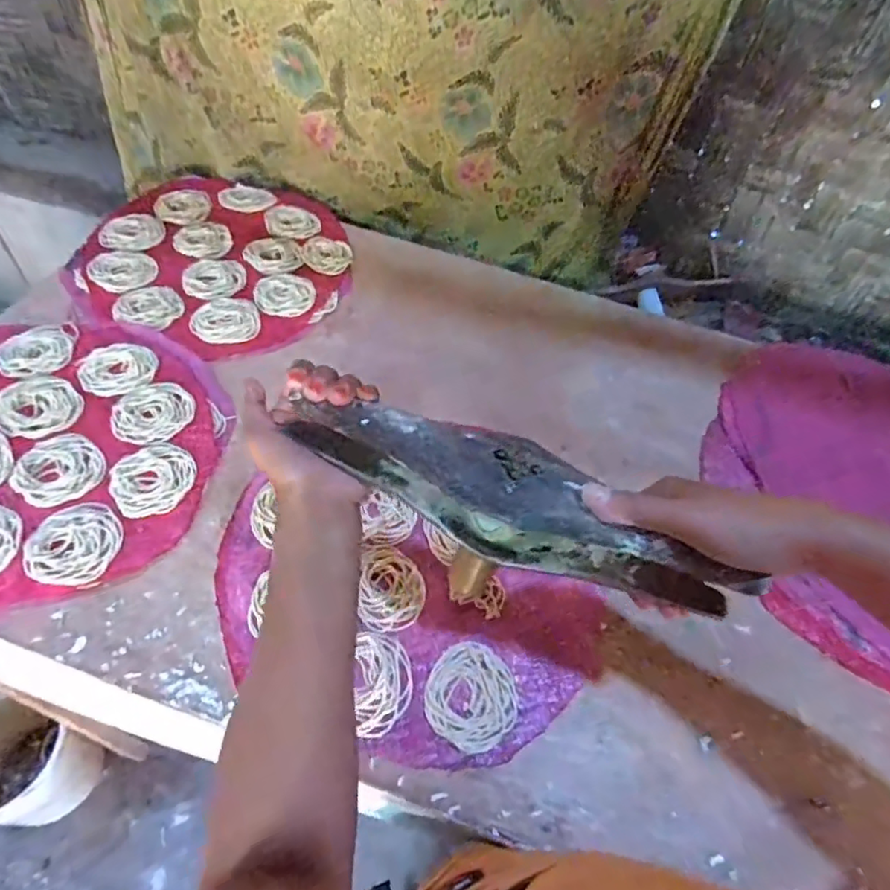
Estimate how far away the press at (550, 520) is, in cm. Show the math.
Opposite edges: (280, 425), (768, 581)
True span ≈ 34.0 cm
Span in the image = √((768 − 280)² + (581 − 425)²) = 512 px
Focal length ≈ 590 px
Depth = focal length × true span / span in the image = 590 × 34.0 / 512 = 39.2 cm
